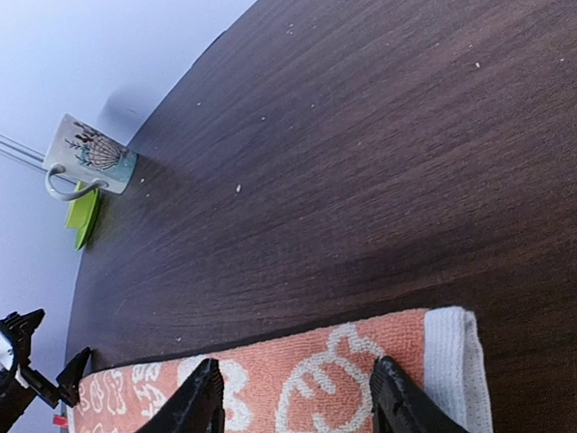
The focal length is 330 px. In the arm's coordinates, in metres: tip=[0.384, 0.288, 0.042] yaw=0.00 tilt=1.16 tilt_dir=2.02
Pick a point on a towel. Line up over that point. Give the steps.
Towel: at (299, 384)
Where the gripper would land: (339, 374)
Offset right in the picture ≈ -0.021 m
Offset up in the picture ≈ -0.003 m
Picture right, in the arm's axes = (cos(yaw), sin(yaw)) = (cos(0.00), sin(0.00)) = (1.000, 0.000)
Picture up, in the arm's axes = (-sin(yaw), cos(yaw)) = (0.000, 1.000)
Move = offset right * picture right + offset up * picture up = -0.021 * (1.000, 0.000) + (-0.003) * (0.000, 1.000) = (-0.021, -0.003) m
Goal = tip + move = (0.384, 0.288) + (-0.021, -0.003) = (0.363, 0.285) m
Length of the move = sqrt((-0.021)^2 + (-0.003)^2) = 0.021 m
Lined up to begin with (within 0.02 m)? 0.021 >= 0.02, so no
